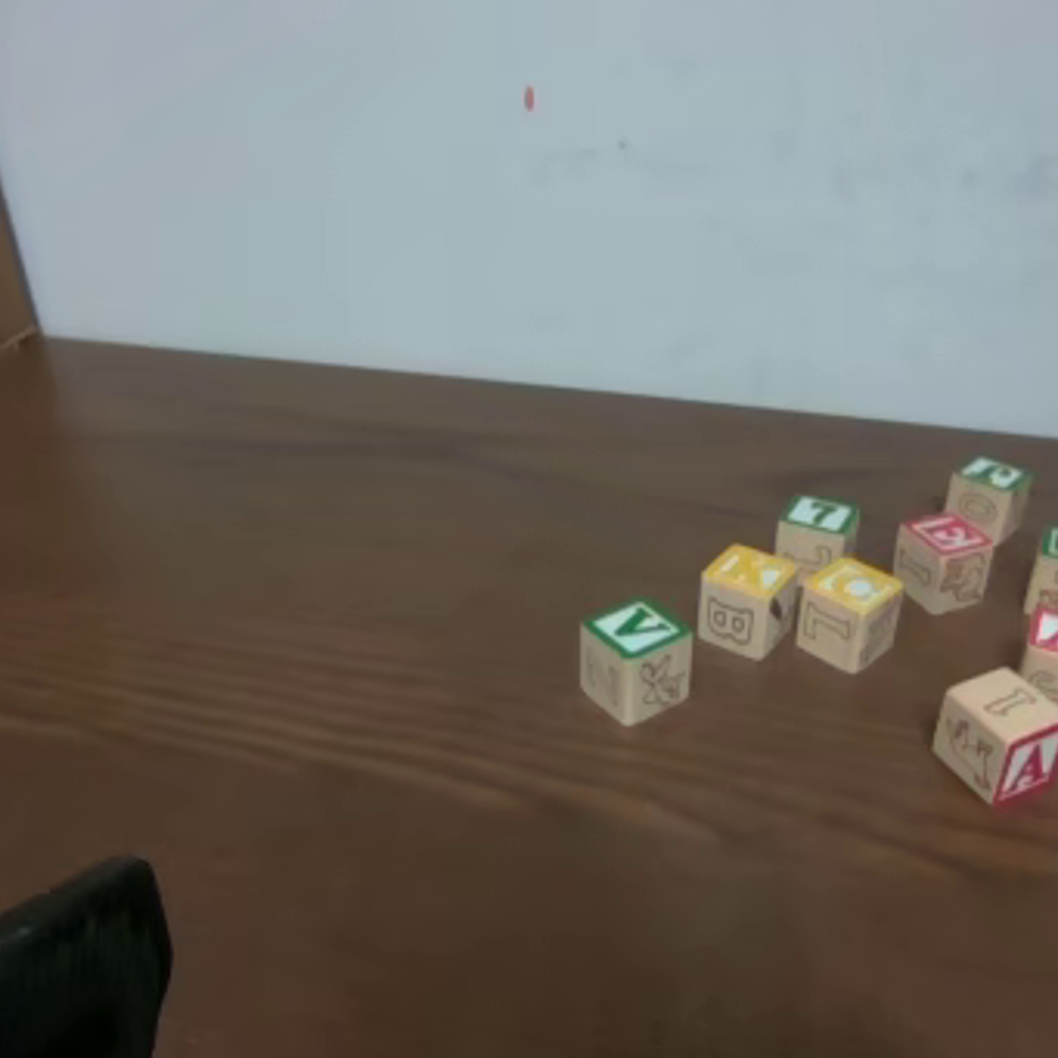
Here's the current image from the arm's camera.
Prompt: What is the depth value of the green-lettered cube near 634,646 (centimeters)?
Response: 35.6cm

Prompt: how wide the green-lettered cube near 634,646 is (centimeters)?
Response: 4.0cm

